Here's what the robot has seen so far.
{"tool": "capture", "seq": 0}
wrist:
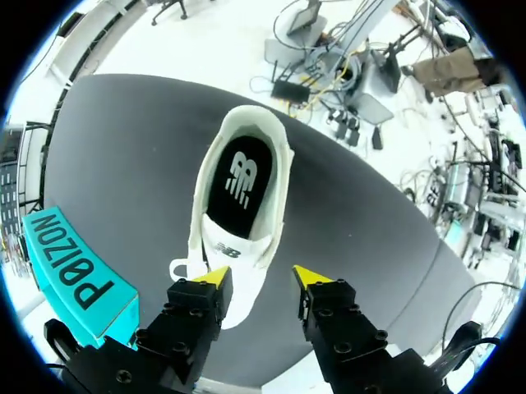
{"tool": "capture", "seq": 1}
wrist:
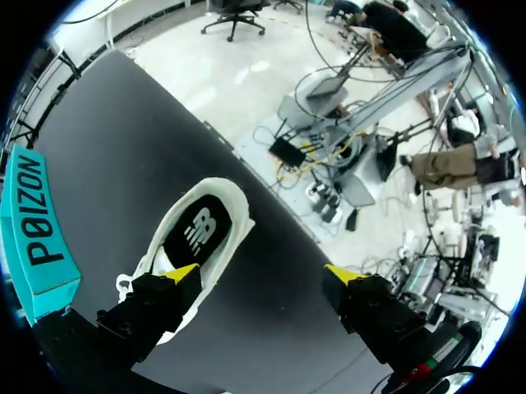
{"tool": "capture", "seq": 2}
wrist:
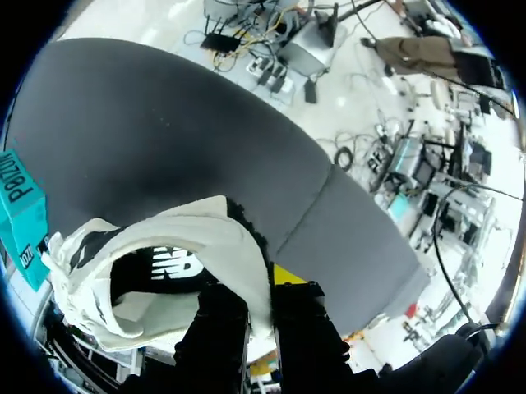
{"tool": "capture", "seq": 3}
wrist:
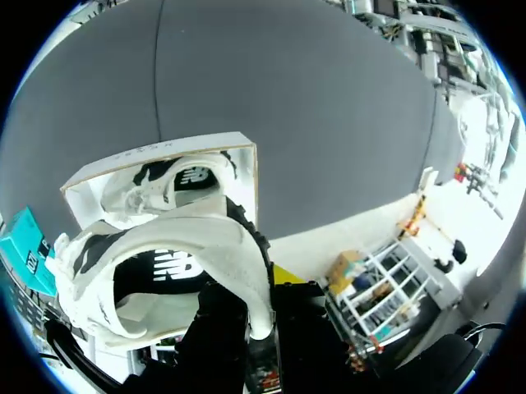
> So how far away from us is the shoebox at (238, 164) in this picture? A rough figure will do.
27 centimetres
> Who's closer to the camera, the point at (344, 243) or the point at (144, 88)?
the point at (144, 88)
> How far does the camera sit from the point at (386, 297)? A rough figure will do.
225 centimetres
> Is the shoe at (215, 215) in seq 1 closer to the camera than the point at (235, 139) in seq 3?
yes
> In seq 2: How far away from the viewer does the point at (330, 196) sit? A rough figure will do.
36 centimetres
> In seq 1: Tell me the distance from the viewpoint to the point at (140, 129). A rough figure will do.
23 centimetres
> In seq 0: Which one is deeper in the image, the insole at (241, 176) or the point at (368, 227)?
the point at (368, 227)
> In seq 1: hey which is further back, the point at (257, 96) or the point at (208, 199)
the point at (257, 96)
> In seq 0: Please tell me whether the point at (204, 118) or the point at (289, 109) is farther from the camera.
the point at (289, 109)
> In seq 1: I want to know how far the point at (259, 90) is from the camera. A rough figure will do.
112 centimetres
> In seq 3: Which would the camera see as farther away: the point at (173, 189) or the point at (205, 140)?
the point at (205, 140)
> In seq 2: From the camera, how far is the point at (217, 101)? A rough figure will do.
24 centimetres
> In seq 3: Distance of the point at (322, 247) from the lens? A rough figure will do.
221 centimetres
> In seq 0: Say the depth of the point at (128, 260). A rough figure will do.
24 centimetres
